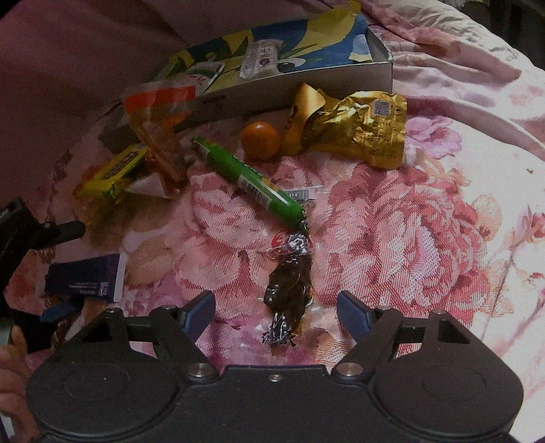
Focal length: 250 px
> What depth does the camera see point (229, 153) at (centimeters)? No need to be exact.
21
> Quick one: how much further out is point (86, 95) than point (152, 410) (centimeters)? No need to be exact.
31
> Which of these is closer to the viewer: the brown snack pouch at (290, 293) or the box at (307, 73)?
brown snack pouch
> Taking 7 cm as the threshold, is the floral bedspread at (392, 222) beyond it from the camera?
yes
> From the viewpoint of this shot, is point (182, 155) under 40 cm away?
yes
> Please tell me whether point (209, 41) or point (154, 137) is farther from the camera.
point (209, 41)
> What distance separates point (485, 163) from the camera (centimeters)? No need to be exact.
17
